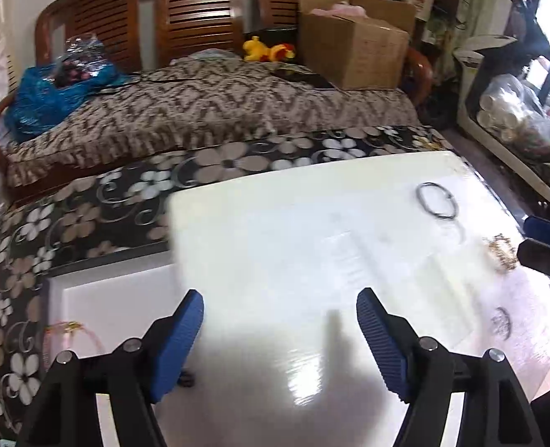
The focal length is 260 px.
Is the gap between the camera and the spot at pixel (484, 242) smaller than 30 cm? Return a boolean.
True
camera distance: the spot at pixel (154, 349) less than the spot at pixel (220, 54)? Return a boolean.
True
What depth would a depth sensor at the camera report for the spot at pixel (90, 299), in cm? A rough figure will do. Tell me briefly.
Around 22 cm.
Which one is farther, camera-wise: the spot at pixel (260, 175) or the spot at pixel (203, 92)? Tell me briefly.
It's the spot at pixel (203, 92).
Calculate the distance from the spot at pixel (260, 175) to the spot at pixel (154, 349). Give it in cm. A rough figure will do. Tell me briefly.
16 cm
